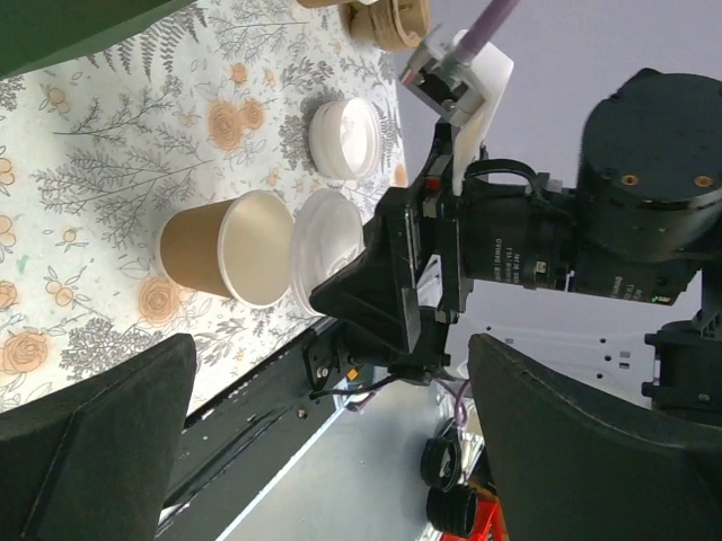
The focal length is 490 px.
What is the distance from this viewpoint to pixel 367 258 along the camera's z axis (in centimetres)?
26.8

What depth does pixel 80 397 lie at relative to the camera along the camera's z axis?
3.51 inches

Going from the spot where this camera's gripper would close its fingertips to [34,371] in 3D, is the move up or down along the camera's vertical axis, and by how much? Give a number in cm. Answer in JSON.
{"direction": "down", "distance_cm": 4.6}

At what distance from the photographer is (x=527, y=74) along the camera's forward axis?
2.380ft

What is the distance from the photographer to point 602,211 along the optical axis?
0.198 metres

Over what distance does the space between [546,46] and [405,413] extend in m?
0.595

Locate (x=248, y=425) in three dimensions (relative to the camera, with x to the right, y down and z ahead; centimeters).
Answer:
(-11.4, 15.7, 48.4)

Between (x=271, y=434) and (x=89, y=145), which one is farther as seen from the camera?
(x=271, y=434)

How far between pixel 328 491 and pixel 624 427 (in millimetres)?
601

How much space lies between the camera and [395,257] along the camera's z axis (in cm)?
24.6

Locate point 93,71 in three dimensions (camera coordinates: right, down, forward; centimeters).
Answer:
(-19.1, -14.2, 33.5)

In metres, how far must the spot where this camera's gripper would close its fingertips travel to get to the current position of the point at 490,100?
0.143

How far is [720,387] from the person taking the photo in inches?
16.29

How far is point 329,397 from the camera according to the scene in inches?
23.74

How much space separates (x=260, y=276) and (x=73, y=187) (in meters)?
0.142

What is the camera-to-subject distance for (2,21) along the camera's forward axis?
21.5 cm

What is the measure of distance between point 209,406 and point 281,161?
0.259 m

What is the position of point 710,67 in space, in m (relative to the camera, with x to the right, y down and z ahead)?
(0.437, -0.255, 0.624)

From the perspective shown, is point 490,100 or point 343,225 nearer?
point 490,100

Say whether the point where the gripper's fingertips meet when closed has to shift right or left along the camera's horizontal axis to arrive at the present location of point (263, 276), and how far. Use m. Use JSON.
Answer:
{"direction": "left", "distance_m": 0.063}

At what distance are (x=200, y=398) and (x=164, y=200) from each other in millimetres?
178

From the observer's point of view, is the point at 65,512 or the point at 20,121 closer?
the point at 65,512

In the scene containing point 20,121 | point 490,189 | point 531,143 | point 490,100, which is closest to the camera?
point 490,100

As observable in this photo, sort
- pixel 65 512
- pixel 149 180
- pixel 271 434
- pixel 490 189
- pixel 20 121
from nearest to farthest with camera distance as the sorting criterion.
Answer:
pixel 65 512 < pixel 490 189 < pixel 20 121 < pixel 149 180 < pixel 271 434

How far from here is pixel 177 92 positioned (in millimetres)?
399

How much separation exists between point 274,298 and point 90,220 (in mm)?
142

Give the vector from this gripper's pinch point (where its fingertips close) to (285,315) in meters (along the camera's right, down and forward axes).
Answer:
(-0.075, 0.029, 0.382)
